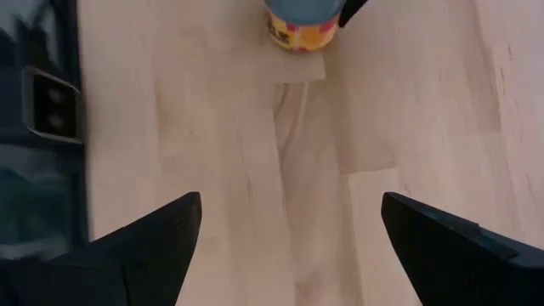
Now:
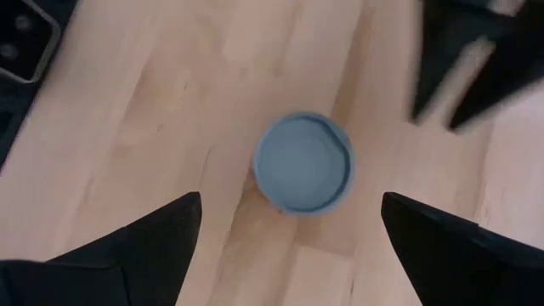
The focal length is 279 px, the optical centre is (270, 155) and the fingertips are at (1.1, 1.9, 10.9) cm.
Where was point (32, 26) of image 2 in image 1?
[61, 95]
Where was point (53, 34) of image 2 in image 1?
[76, 97]
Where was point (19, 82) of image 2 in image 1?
[74, 143]
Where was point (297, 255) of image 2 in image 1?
[348, 182]
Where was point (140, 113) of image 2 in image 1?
[170, 128]
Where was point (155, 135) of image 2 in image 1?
[190, 139]
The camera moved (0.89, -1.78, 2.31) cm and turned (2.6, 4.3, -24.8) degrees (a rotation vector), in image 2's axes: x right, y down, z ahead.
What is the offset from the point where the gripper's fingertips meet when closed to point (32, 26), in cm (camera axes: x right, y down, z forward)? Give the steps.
Same point in image 1: (61, 95)
Lens distortion: small
With the camera's turn undone = (61, 95) rotated by (-2.6, -4.3, 24.8) degrees = (76, 15)
Disparity in x = 76 - 32 = 44 px
Pixels from centre = 76 - 270 = -194 px
Depth = (focal length * move right - pixels from centre * move ahead) / disparity = (279 * 0.89 - (-194) * 2.31) / 44 = (248.31 - (-448.14)) / 44 = 696.45 / 44 = 15.8 cm
Right of the camera ~ -13.6 cm
Down from the camera ~ -7.4 cm
Offset = (right, down, depth) - fingertips = (-13.6, -7.4, 15.8) - (1.1, 1.9, 10.9) = (-14.7, -9.3, 4.9) cm
Between the fingers? no
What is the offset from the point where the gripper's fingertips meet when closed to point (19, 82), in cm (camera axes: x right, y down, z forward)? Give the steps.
Same point in image 1: (74, 143)
Lens distortion: small
With the camera's turn undone = (74, 143) rotated by (-2.6, -4.3, 24.8) degrees = (65, 65)
Disparity in x = 65 - 19 = 46 px
Pixels from centre = 65 - 270 = -205 px
Depth = (focal length * move right - pixels from centre * move ahead) / disparity = (279 * 0.89 - (-205) * 2.31) / 46 = (248.31 - (-473.55)) / 46 = 721.86 / 46 = 15.7 cm
Right of the camera ~ -14.3 cm
Down from the camera ~ -4.1 cm
Offset = (right, down, depth) - fingertips = (-14.3, -4.1, 15.7) - (1.1, 1.9, 10.9) = (-15.4, -6.0, 4.8) cm
Between the fingers? no
